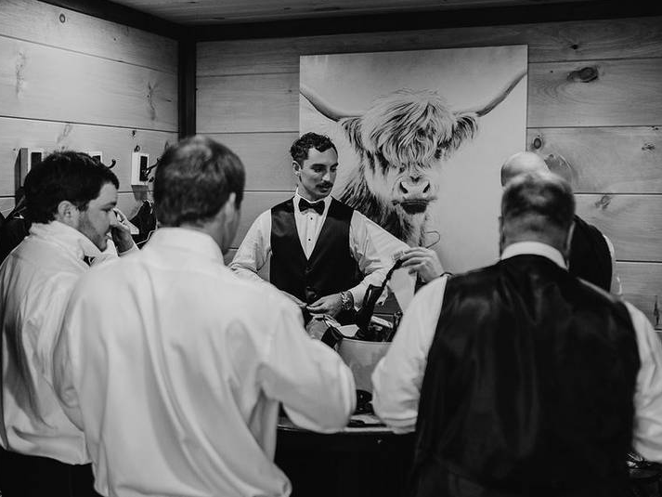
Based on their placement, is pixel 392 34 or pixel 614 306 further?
pixel 392 34

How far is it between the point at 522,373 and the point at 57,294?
1.40 m

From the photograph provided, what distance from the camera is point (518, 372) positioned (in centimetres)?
176

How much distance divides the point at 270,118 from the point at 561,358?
3.11 m

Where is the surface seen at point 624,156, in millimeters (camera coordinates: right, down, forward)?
(1454, -456, 3971)

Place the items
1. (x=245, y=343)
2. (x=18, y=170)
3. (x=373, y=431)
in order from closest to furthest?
(x=245, y=343), (x=373, y=431), (x=18, y=170)

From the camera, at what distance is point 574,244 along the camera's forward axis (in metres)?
3.01

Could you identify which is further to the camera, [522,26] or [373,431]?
[522,26]

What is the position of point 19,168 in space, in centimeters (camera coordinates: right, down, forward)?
(-132, -34, 333)

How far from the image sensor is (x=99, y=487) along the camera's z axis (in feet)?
6.20

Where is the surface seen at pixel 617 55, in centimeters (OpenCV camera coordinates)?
(141, -95, 394)

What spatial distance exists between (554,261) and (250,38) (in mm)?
3132

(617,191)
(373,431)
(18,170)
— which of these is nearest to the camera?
(373,431)

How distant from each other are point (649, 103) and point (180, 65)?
256cm

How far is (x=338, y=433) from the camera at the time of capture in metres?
2.33

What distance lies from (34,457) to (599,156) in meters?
2.94

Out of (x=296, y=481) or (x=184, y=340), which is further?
(x=296, y=481)

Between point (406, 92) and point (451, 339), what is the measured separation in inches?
105

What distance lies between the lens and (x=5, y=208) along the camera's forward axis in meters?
3.29

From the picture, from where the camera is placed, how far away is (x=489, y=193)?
165 inches

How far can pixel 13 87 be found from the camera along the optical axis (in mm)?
3298

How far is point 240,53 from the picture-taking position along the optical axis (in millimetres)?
4597

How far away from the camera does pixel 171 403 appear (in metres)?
1.76
